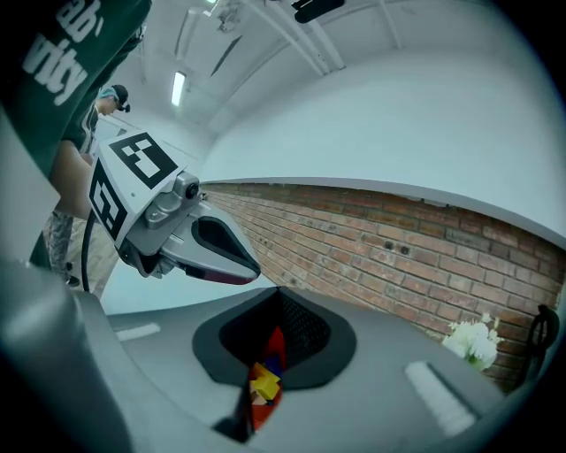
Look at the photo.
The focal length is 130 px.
Q: Which is closer to where the photo was taken from, the surface at (272,261) or the surface at (234,126)?
A: the surface at (272,261)
Q: Can you tell me whether the surface at (167,292) or the surface at (389,203) is closer to the camera?
A: the surface at (167,292)
Q: distance from camera to the surface at (389,226)? Roughly is fine.
A: 51 centimetres
Q: Determine whether the surface at (263,168) is positioned at a distance of less than 200 centimetres from the camera. Write 1 for yes and 0 for no.
A: 1
Q: The surface at (389,203) and the surface at (263,168): distance? Roughly is fine.
A: 92 centimetres
